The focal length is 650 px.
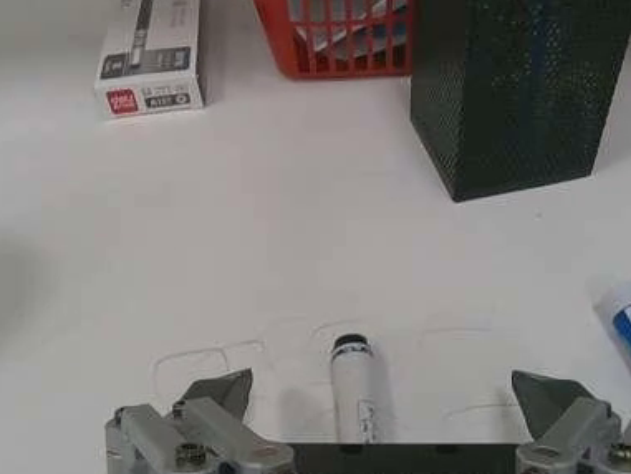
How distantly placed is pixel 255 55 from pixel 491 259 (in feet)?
0.704

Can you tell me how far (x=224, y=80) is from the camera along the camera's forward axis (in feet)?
1.289

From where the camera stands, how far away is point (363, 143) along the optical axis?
0.339 meters

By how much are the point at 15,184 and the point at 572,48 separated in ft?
0.902

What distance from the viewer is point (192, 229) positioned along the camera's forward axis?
305 millimetres

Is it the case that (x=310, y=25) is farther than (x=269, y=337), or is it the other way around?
(x=310, y=25)

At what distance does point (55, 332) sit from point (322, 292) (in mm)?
110

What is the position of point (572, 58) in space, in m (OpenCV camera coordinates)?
(0.104, -0.072, 0.257)

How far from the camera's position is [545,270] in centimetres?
27.0

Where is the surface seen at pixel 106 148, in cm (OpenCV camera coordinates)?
(-11.2, -4.8, 35.5)

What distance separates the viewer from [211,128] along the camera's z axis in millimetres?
360

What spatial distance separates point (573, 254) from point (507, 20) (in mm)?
103

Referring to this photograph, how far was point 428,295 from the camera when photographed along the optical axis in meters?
0.266

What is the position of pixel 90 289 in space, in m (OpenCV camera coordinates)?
(-0.097, 0.023, 0.284)

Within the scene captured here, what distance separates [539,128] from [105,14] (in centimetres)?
32.9

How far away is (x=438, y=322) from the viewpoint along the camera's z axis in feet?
0.838

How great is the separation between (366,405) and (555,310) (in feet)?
0.300

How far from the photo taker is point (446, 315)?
25.8 cm

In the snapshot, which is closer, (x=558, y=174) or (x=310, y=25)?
(x=558, y=174)

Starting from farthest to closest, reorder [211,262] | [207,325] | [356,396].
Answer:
[211,262], [207,325], [356,396]

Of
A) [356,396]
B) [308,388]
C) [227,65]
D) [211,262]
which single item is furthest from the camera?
[227,65]

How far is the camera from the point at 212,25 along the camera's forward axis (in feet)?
1.452

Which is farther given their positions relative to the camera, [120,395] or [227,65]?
[227,65]
